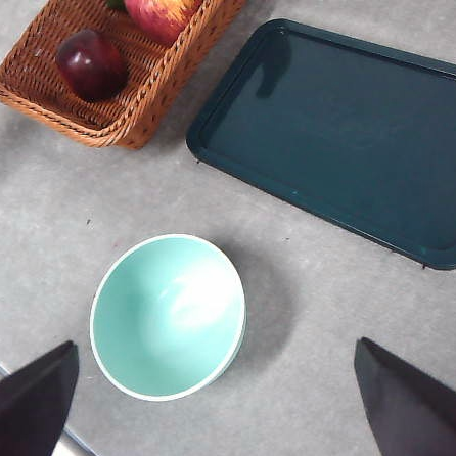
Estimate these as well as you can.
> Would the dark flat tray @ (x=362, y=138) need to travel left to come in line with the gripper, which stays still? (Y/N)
Y.
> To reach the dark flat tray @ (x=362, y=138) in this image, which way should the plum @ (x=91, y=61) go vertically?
Down.
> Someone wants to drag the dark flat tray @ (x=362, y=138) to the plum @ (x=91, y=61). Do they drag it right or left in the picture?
Left.
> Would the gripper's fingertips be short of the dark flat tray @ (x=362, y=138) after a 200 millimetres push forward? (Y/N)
Y.
